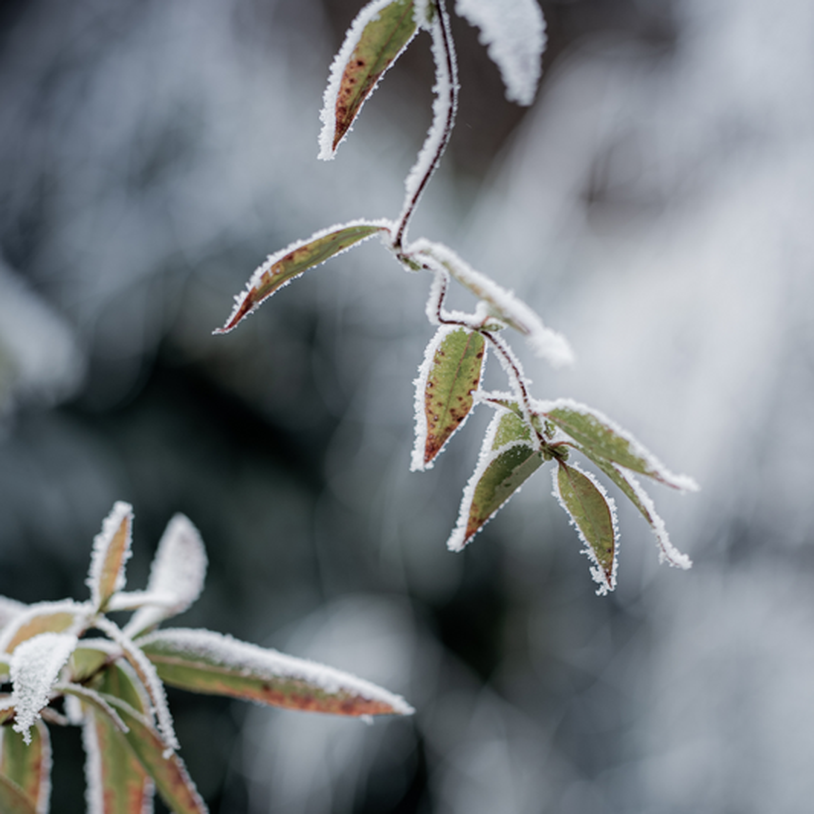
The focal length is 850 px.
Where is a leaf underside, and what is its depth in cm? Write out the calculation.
Pixel: (298, 266)
Opposite edges: (216, 332), (382, 226)
Span in pixels = sqrt((382 - 216)^2 + (332 - 226)^2) = 197 px
Actual span: about 3.5 cm
Depth = focal length * actual span / span in pixels = 850 * 3.5 / 197 = 15.1 cm
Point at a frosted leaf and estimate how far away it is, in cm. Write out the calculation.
Pixel: (261, 675)
Opposite edges: (139, 642), (411, 709)
Span in pixels = sqrt((411 - 139)^2 + (709 - 642)^2) = 280 px
Actual span: about 6.1 cm
Depth = focal length * actual span / span in pixels = 850 * 6.1 / 280 = 18.5 cm
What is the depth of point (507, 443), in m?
0.16
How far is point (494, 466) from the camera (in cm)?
16.2
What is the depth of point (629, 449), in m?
0.14
